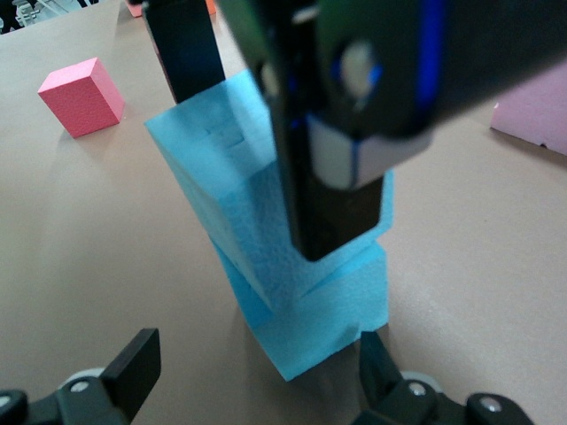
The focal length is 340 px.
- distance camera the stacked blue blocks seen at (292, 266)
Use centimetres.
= 11.1
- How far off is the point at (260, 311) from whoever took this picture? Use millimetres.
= 131
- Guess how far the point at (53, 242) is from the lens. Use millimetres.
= 284
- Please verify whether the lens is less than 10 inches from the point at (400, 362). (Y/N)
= Y.
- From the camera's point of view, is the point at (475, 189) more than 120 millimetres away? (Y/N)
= Y.
